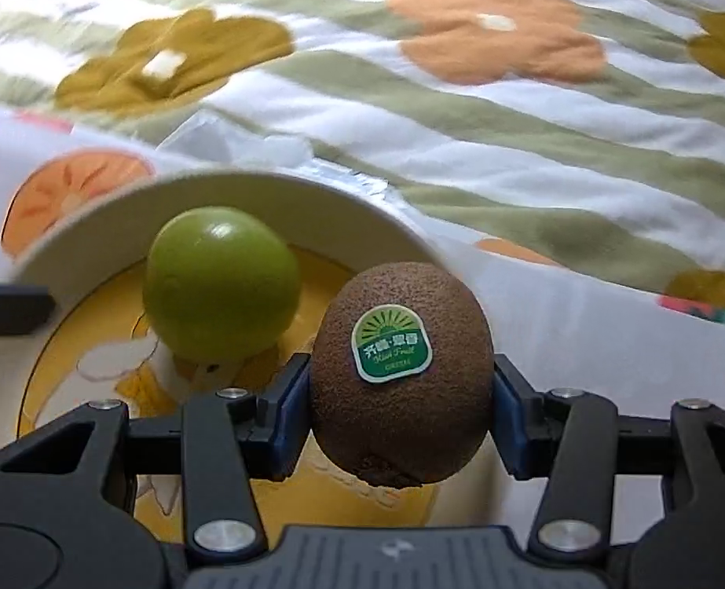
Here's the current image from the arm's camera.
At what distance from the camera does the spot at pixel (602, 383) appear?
about 219 millimetres
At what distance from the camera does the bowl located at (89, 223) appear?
about 225 millimetres
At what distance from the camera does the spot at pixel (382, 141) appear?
about 556 millimetres
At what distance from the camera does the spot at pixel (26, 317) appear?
about 156 millimetres
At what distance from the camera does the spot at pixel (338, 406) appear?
about 126 millimetres
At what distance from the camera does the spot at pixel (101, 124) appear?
about 574 millimetres
